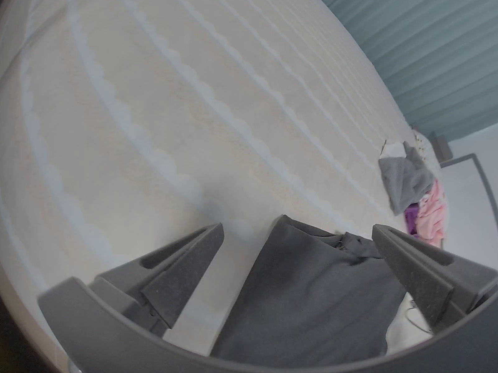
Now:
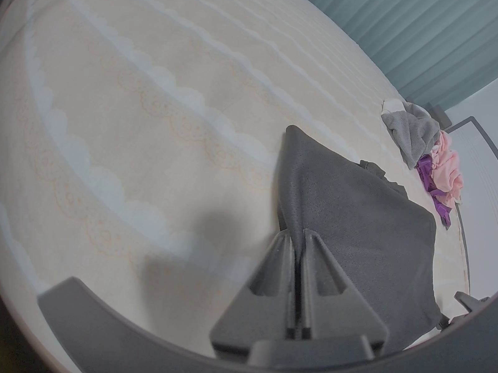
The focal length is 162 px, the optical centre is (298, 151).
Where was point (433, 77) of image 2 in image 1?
[443, 107]
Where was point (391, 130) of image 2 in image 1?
[384, 178]
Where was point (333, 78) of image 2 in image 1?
[336, 128]
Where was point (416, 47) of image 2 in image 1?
[431, 76]
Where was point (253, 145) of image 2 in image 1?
[246, 228]
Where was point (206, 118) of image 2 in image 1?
[208, 208]
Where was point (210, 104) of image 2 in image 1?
[211, 191]
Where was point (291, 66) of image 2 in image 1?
[295, 124]
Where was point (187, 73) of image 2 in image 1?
[190, 155]
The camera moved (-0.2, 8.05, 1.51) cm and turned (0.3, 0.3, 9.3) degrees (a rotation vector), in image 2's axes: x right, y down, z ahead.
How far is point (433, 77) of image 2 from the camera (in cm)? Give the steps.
In image 1: (443, 107)
Lens distortion: too large to triangulate
Depth by eye ≈ 115.3 cm
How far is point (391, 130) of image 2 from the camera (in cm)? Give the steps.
In image 1: (384, 178)
Lens distortion: too large to triangulate
Depth by eye ≈ 36.1 cm
